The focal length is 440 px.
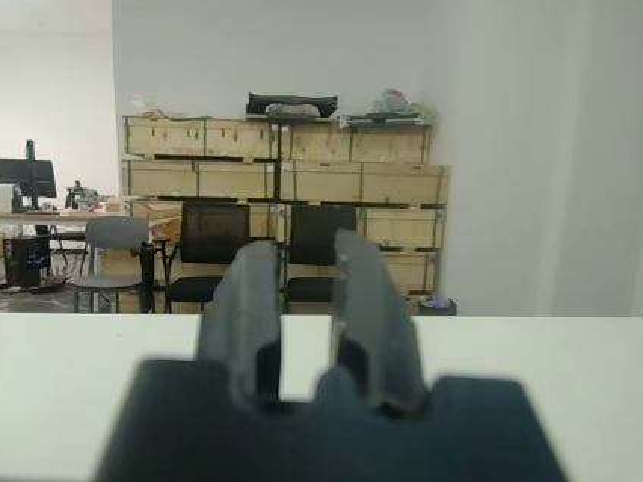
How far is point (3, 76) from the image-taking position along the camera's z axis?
13.688 ft

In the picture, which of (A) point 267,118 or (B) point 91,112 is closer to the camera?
(A) point 267,118

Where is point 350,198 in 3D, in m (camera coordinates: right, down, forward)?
(0.181, -0.260, 2.828)

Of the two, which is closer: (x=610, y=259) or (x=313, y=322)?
(x=313, y=322)

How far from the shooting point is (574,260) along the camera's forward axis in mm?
2539

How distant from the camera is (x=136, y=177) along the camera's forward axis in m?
2.649

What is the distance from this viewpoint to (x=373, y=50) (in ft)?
9.506

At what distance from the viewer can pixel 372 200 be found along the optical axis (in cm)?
283.3

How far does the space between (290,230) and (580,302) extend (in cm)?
169.7

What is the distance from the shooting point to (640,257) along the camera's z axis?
252.3 centimetres

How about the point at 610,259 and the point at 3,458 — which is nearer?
the point at 3,458

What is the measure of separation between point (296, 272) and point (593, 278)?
167.2cm

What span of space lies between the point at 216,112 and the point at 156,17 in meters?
0.641

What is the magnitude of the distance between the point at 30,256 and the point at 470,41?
3349mm

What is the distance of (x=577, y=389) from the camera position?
1.454 ft

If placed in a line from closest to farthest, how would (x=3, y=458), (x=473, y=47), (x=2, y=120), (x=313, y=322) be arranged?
(x=3, y=458), (x=313, y=322), (x=473, y=47), (x=2, y=120)

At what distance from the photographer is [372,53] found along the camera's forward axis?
2899 mm

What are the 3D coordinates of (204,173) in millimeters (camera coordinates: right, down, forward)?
(-706, -407, 2707)

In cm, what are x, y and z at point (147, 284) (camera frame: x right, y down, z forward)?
(-86.8, 21.7, 217.0)

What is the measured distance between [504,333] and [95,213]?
263.4 cm

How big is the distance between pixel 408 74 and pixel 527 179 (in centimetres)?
98.5

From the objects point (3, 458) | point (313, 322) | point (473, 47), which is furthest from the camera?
point (473, 47)

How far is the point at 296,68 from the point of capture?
2.867 metres
